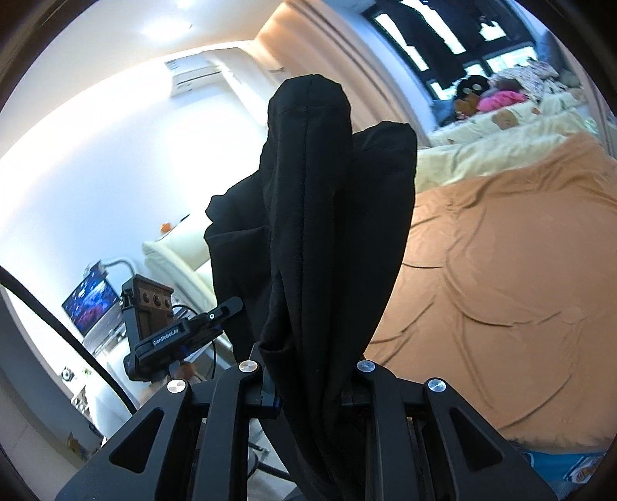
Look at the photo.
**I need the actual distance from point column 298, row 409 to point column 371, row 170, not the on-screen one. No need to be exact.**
97 mm

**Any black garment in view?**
yes

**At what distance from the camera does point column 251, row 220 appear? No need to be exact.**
166 mm

